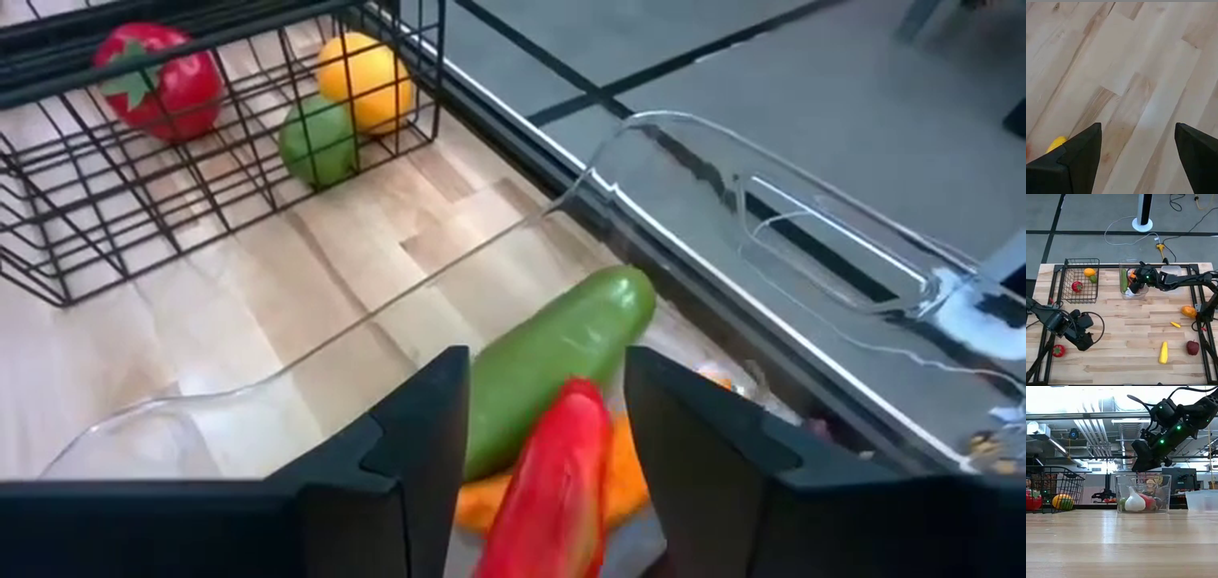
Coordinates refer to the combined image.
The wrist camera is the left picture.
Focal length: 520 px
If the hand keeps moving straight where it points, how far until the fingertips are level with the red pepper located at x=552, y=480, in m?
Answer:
0.04 meters.
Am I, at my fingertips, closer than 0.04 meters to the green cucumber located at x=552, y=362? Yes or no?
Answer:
No.
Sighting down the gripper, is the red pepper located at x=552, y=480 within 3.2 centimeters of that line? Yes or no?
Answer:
No.
